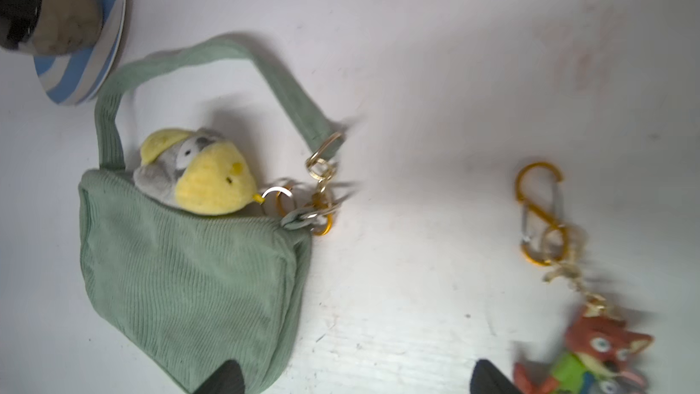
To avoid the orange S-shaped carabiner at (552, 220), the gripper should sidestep left.
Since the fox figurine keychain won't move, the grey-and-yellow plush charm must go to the right in the image to meet it.
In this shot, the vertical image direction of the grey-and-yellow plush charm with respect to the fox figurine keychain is up.
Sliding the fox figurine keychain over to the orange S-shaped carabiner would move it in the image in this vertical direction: up.
